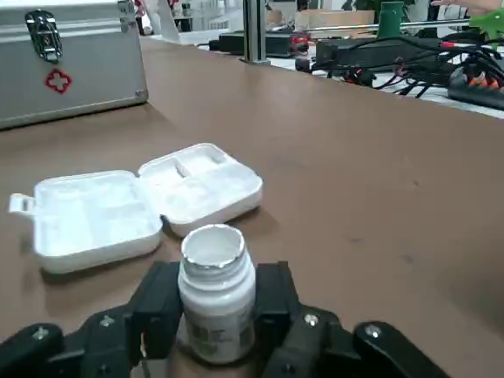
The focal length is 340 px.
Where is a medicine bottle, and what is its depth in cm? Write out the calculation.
Position in the image: (215, 300)
Edge pixels: (179, 294), (255, 294)
Size in pixels = 255 - 179 = 76 px
Actual size ≈ 2.8 cm
Depth = focal length · actual size / size in pixels = 340 · 2.8 / 76 = 12.5 cm
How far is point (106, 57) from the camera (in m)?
0.483
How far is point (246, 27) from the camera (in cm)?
78.5
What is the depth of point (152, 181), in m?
0.283
